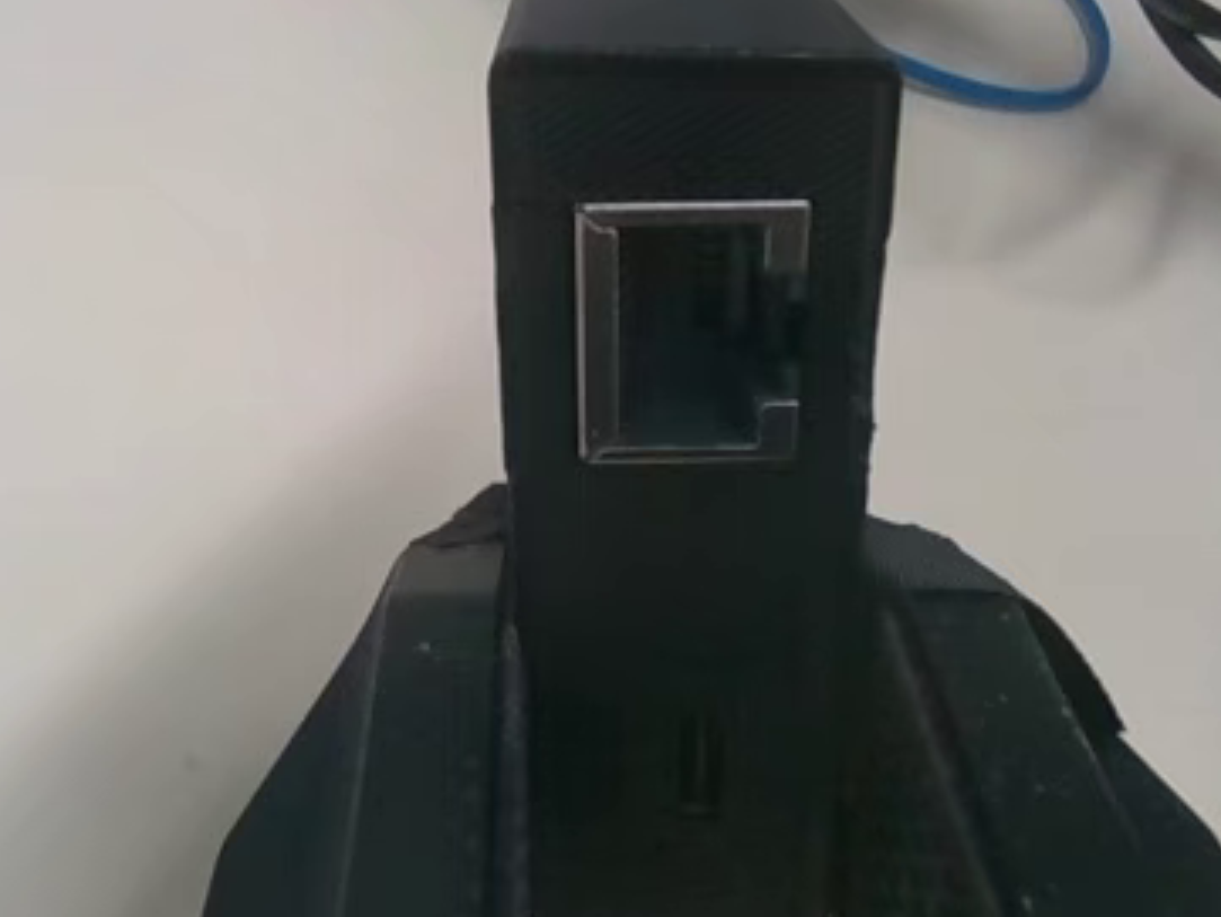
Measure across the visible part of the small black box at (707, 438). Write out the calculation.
Real size: about 2.0 cm
Edge pixels: (505, 438), (870, 438)
Apparent size = 870 - 505 = 365 px
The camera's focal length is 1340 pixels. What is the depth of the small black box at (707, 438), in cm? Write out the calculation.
Depth = focal length * real size / apparent size = 1340 * 2.0 / 365 = 7.3 cm
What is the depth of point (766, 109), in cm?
7.0
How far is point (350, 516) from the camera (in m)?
0.187
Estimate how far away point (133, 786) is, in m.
0.152
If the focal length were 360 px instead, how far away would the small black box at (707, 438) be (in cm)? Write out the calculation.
Depth = focal length * real size / apparent size = 360 * 2.0 / 365 = 2.0 cm
